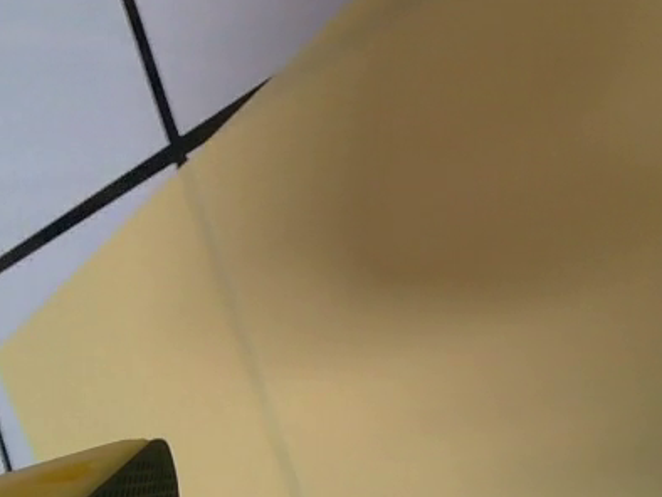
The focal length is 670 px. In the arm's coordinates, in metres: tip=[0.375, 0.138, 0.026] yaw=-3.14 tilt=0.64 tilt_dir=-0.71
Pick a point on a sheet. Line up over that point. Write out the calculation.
Sheet: at (504, 235)
Spot straight below the gripper: (484, 430)
Error right in the picture: about 0.004 m
Error up in the picture: about 0.032 m
Picture right, in the arm's axes = (cos(yaw), sin(yaw)) = (cos(-3.14), sin(-3.14)) = (-1.000, -0.002)
Picture up, in the arm's axes = (-sin(yaw), cos(yaw)) = (0.002, -1.000)
Move = error right * picture right + error up * picture up = 0.004 * (-1.000, -0.002) + 0.032 * (0.002, -1.000) = (-0.004, -0.032) m
Goal = tip + move = (0.375, 0.138) + (-0.004, -0.032) = (0.371, 0.106) m
Length of the move = sqrt((-0.004)^2 + (-0.032)^2) = 0.032 m
Lined up before the move (within 0.02 m)? 0.032 >= 0.02, so no
